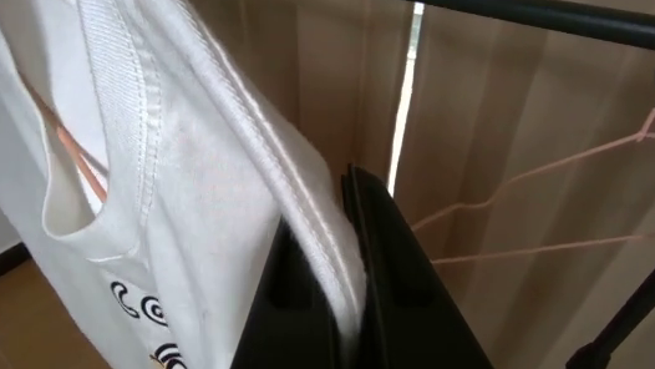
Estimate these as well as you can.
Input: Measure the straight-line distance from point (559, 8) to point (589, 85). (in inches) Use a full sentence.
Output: The segment joining point (559, 8) and point (589, 85) has a length of 10.1 in.
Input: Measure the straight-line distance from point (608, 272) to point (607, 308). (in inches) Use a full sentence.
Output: The segment joining point (608, 272) and point (607, 308) has a length of 3.4 in.
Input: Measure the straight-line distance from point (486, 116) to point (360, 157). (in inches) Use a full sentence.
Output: The segment joining point (486, 116) and point (360, 157) has a length of 12.2 in.
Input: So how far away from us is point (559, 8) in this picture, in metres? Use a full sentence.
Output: From the viewpoint of this photo, point (559, 8) is 0.371 m away.
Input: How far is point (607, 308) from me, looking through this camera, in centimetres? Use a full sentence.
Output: The z-distance from the camera to point (607, 308) is 72.5 cm.
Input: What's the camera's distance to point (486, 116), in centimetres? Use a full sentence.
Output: Relative to the camera, point (486, 116) sits at a depth of 70.1 cm.
